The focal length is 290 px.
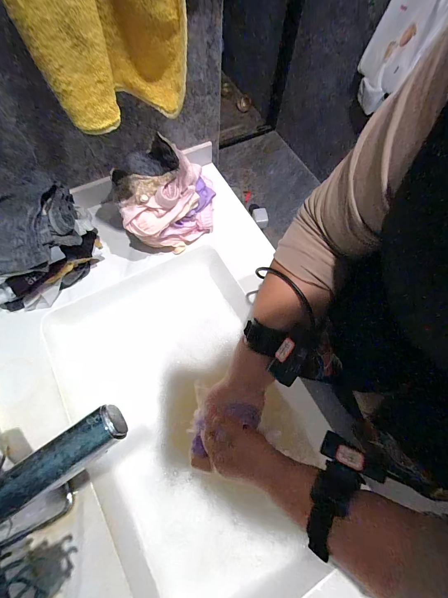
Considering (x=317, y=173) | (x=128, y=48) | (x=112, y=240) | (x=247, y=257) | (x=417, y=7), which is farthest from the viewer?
(x=317, y=173)

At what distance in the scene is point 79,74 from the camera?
281 millimetres

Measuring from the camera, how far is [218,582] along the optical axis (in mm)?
398

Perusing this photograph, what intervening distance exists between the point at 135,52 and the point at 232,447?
469 mm

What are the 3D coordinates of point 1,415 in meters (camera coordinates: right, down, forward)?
(-0.329, 0.172, 0.427)

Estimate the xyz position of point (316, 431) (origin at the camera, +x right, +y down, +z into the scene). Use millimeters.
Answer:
(155, 224, 486)

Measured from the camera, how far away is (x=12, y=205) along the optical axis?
0.43 meters

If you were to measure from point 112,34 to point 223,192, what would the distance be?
1.200 feet

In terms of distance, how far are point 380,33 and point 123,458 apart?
1429 mm

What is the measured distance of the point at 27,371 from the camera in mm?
456

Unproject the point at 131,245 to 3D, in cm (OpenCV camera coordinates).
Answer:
(-17.9, -10.2, 55.6)

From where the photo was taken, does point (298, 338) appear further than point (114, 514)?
No

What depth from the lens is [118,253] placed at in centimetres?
54.8

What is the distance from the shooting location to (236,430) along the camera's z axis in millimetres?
375

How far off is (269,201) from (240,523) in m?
1.43

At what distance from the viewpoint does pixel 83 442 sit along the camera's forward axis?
207 mm

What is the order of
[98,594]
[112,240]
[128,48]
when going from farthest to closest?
1. [112,240]
2. [98,594]
3. [128,48]

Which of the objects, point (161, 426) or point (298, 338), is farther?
point (161, 426)

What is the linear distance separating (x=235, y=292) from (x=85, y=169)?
1.153ft

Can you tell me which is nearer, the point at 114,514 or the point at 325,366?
the point at 325,366

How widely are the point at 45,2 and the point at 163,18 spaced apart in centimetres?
9.8

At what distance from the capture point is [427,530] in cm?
26.2

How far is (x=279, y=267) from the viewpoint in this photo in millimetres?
361
